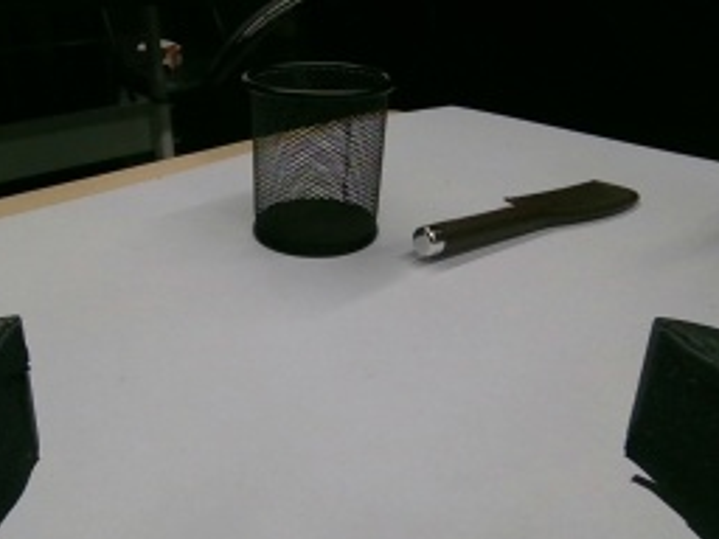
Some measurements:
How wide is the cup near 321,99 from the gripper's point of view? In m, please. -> 0.076 m
